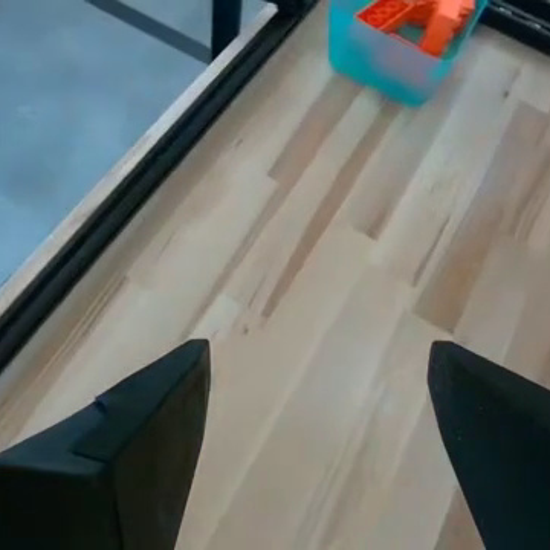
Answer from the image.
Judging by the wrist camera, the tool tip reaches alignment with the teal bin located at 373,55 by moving up.
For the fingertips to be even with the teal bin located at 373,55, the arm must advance 42.3 cm.
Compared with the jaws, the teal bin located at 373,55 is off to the right.
